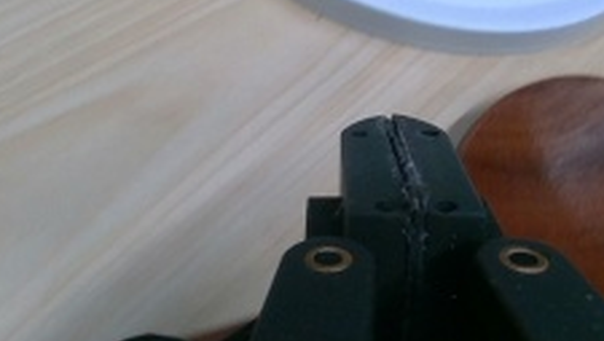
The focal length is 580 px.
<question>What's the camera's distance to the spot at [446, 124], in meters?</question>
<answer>approx. 0.18 meters</answer>
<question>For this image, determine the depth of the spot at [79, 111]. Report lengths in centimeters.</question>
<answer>approx. 17 centimeters</answer>
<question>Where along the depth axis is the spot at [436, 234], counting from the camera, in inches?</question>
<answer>approx. 3 inches</answer>
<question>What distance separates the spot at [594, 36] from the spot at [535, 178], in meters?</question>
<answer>approx. 0.08 meters</answer>
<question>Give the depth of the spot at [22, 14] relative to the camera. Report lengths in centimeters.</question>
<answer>approx. 18 centimeters</answer>
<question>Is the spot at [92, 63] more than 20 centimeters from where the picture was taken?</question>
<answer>no</answer>
